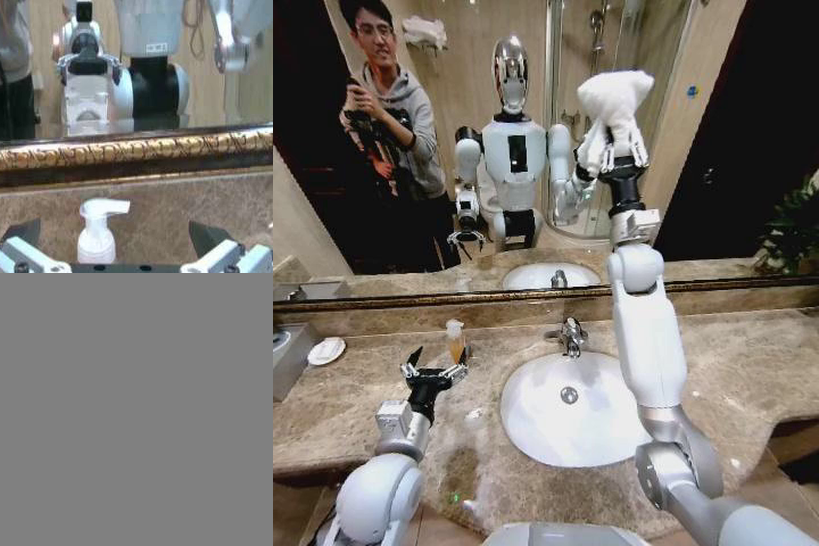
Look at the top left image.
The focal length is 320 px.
depth check: the small white pump bottle at (97,230) beyond point (140,231)? Write 1 for yes and 0 for no.
0
Give the depth of point (216,210) relative to the camera.
32.2 centimeters
In this picture, how far from the camera is point (40,153)?
28.1 centimeters
